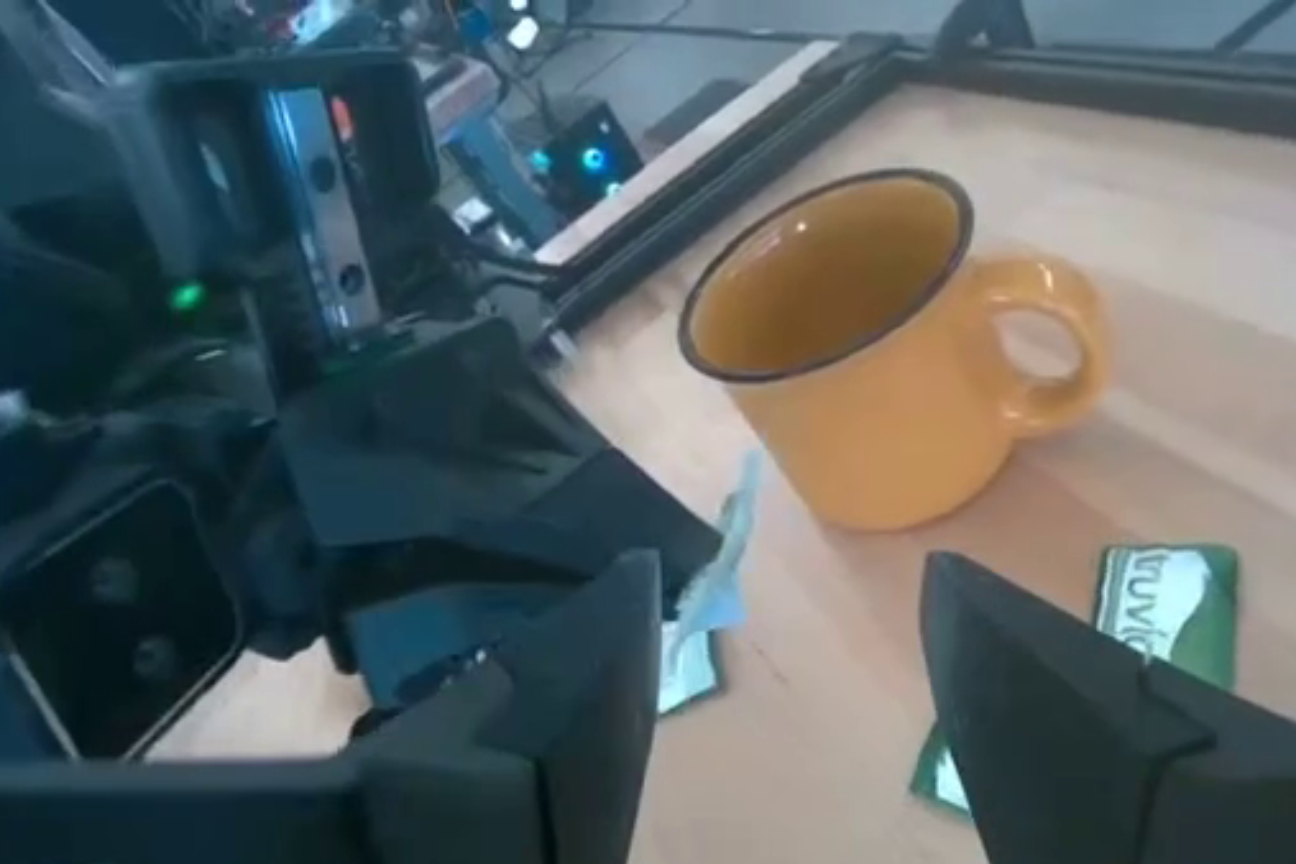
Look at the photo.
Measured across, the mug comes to 9.8 cm.
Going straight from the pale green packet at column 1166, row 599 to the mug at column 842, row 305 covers 16.3 cm.
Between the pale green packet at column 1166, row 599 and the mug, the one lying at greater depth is the mug.
